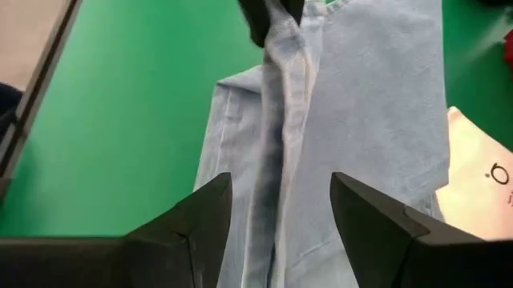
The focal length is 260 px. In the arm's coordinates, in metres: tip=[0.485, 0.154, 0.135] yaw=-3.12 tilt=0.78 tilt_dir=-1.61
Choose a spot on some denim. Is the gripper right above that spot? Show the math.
Denim: pixel (361, 104)
Where the gripper would land: (258, 224)
Error right in the picture ≈ 0.104 m
Error up in the picture ≈ 0.119 m
Picture right, in the arm's axes = (cos(yaw), sin(yaw)) = (cos(-3.12), sin(-3.12)) = (-1.000, -0.022)
Picture up, in the arm's axes = (-sin(yaw), cos(yaw)) = (0.022, -1.000)
Move = error right × picture right + error up × picture up = 0.104 × (-1.000, -0.022) + 0.119 × (0.022, -1.000) = (-0.101, -0.121) m
Goal = tip + move = (0.485, 0.154) + (-0.101, -0.121) = (0.384, 0.033) m
Length of the move = √((-0.101)² + (-0.121)²) = 0.158 m
Lined up (within 0.02 m)? 0.158 ≥ 0.02, so no
